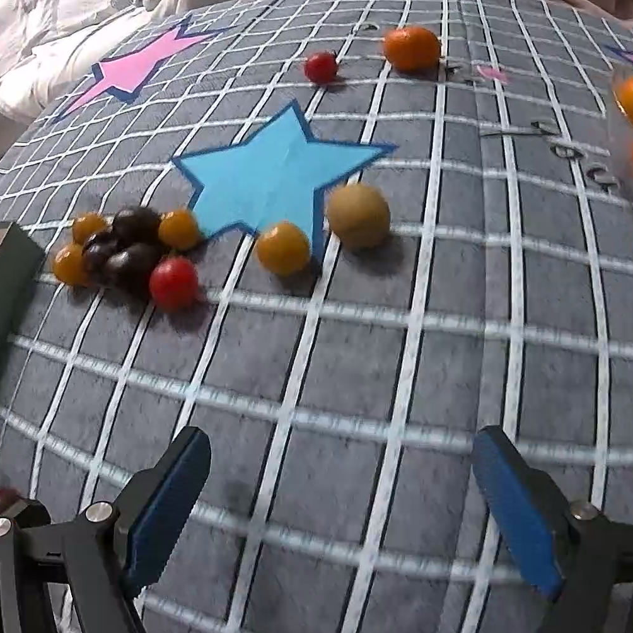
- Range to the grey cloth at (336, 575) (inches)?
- 4.2 inches
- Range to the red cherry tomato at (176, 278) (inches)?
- 5.8 inches
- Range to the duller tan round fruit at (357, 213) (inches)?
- 5.7 inches
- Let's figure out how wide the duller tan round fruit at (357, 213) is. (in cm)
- 2.4 centimetres
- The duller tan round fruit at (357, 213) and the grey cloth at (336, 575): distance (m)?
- 0.129 metres
